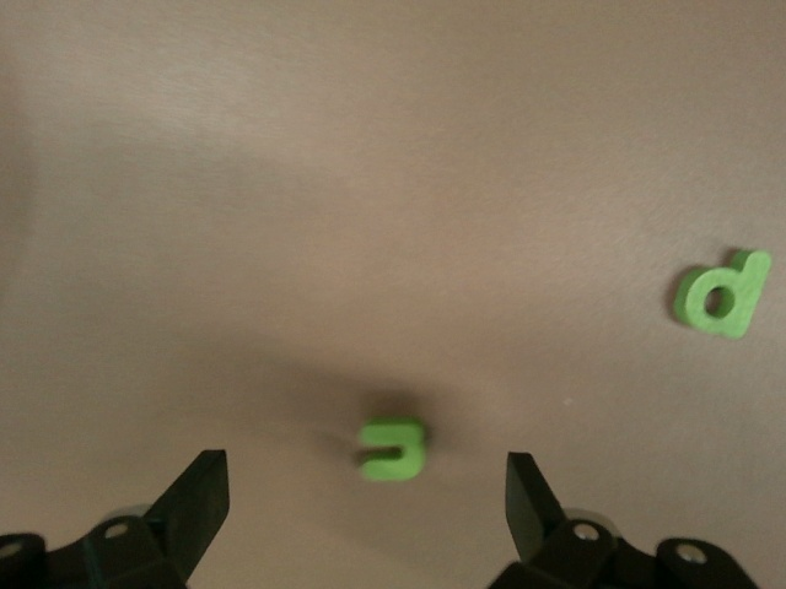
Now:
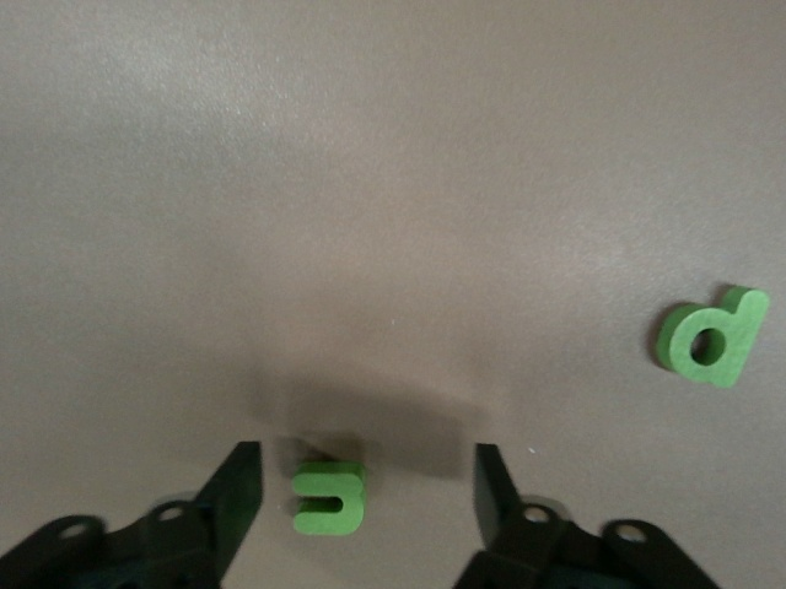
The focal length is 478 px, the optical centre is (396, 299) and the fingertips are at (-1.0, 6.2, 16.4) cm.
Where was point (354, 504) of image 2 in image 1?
[415, 450]
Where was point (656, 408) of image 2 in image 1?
[676, 359]
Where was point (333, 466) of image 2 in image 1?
[394, 419]
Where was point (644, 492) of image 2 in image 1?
[669, 436]
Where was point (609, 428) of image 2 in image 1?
[635, 380]
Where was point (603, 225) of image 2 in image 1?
[623, 201]
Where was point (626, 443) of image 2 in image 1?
[651, 392]
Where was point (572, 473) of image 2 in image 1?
[603, 421]
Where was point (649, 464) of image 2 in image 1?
[672, 410]
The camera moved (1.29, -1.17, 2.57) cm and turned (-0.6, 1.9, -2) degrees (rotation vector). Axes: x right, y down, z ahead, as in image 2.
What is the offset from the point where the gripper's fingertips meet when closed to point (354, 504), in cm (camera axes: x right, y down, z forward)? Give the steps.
Same point in image 1: (415, 450)
Lens distortion: small
Without the rotation = (415, 450) rotated by (0.6, -1.9, 2) degrees = (394, 445)
Shift in y = 445 − 504 = -59 px
Pixels from centre = 445 − 299 = 146 px
Depth = (focal length × move down − pixels from centre × move ahead) / shift = (478 × (-1.17) − 146 × 2.57) / (-59) = (-559.26 − 375.22) / (-59) = -934.48 / (-59) = 15.8 cm
Right of the camera = (x − centre x) × depth / focal length = (354 − 396) × 15.8 / 478 = -1.4 cm
Down from the camera = (y − centre y) × depth / focal length = (504 − 299) × 15.8 / 478 = 6.8 cm
Offset = (right, down, depth) − fingertips = (-1.4, 6.8, 15.8) − (-1.0, 6.2, 16.4) = (-0.4, 0.6, -0.6) cm
Between the fingers? yes
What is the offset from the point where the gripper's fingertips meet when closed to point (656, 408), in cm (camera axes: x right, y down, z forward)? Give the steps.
Same point in image 1: (676, 359)
Lens distortion: small
Without the rotation = (676, 359) rotated by (0.6, -1.9, 2) degrees = (653, 362)
Shift in y = 362 − 408 = -46 px
Pixels from centre = 362 − 299 = 63 px
Depth = (focal length × move down − pixels from centre × move ahead) / shift = (478 × (-1.17) − 63 × 2.57) / (-46) = (-559.26 − 161.91) / (-46) = -721.17 / (-46) = 15.7 cm
Right of the camera = (x − centre x) × depth / focal length = (656 − 396) × 15.7 / 478 = 8.5 cm
Down from the camera = (y − centre y) × depth / focal length = (408 − 299) × 15.7 / 478 = 3.6 cm
Offset = (right, down, depth) − fingertips = (8.5, 3.6, 15.7) − (-1.0, 6.2, 16.4) = (9.5, -2.6, -0.7) cm
Between the fingers? no
